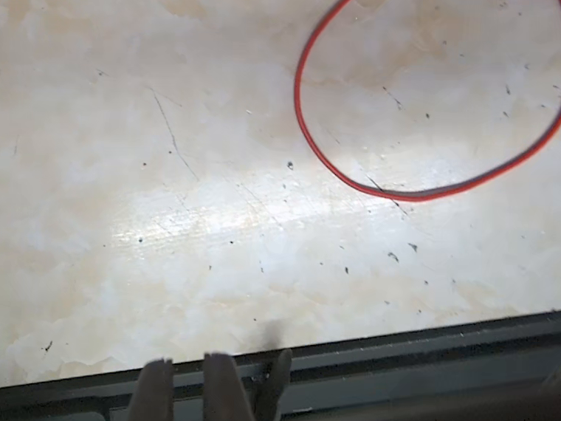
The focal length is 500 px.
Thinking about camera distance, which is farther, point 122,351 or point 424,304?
point 424,304

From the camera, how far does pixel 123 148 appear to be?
297mm

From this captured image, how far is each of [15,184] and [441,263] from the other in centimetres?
28.1

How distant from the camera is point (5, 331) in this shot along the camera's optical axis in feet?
1.061

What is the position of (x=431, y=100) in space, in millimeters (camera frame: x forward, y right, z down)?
(324, 91, -66)

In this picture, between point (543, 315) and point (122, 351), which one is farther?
point (543, 315)

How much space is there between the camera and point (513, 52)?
1.062 ft

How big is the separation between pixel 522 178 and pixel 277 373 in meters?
0.193

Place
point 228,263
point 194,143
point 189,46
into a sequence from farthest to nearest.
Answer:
point 228,263 → point 194,143 → point 189,46

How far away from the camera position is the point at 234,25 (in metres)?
0.285

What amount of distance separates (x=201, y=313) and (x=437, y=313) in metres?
0.157

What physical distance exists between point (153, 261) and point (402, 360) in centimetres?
18.1

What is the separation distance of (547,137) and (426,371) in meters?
0.164

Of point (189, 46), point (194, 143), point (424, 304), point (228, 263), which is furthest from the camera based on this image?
point (424, 304)

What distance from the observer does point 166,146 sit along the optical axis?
30.2 cm

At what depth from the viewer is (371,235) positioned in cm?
34.7

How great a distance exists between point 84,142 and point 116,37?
6.5cm

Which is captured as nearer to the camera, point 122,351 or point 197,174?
point 197,174

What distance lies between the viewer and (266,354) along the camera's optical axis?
36.4 cm

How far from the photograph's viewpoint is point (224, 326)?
0.351m

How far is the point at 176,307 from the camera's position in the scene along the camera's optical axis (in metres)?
0.340

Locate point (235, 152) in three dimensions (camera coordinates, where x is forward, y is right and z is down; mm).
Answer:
(312, -29, -35)

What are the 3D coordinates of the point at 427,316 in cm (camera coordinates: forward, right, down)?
(37.5, 9.3, 6.1)
